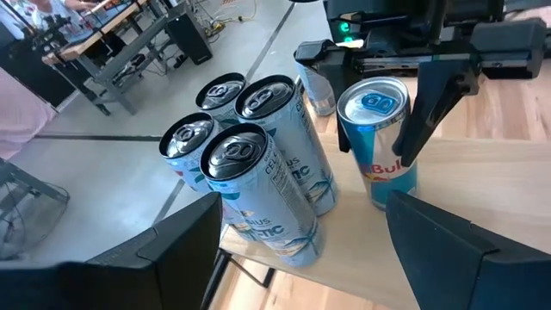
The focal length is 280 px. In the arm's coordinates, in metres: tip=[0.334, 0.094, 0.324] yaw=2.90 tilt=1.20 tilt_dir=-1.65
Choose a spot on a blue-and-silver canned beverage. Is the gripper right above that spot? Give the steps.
Blue-and-silver canned beverage: at (374, 108)
Spot straight below the gripper: below the picture
Gap right in the picture: about 0.047 m
Gap up in the picture: about 0.114 m
Picture right, in the arm's axes = (cos(yaw), sin(yaw)) = (cos(2.90), sin(2.90)) = (-0.971, 0.239)
Picture up, in the arm's axes = (-sin(yaw), cos(yaw)) = (-0.239, -0.971)
Move = gap right * picture right + gap up * picture up = 0.047 * (-0.971, 0.239) + 0.114 * (-0.239, -0.971) = (-0.073, -0.099) m
New position = tip + move = (0.334, 0.094) + (-0.073, -0.099) = (0.261, -0.005) m
Distance to move = sqrt((-0.073)^2 + (-0.099)^2) = 0.123 m
Lined up (within 0.02 m)? 0.123 >= 0.02, so no
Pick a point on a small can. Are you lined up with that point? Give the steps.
Small can: at (215, 100)
Spot straight below the gripper: below the picture
Gap right in the picture: about -0.081 m
Gap up in the picture: about 0.156 m
Picture right, in the arm's axes = (cos(yaw), sin(yaw)) = (cos(2.90), sin(2.90)) = (-0.971, 0.239)
Picture up, in the arm's axes = (-sin(yaw), cos(yaw)) = (-0.239, -0.971)
Move = gap right * picture right + gap up * picture up = -0.081 * (-0.971, 0.239) + 0.156 * (-0.239, -0.971) = (0.041, -0.171) m
New position = tip + move = (0.334, 0.094) + (0.041, -0.171) = (0.375, -0.077) m
Distance to move = sqrt(0.041^2 + (-0.171)^2) = 0.176 m
Lined up (within 0.02 m)? 0.176 >= 0.02, so no
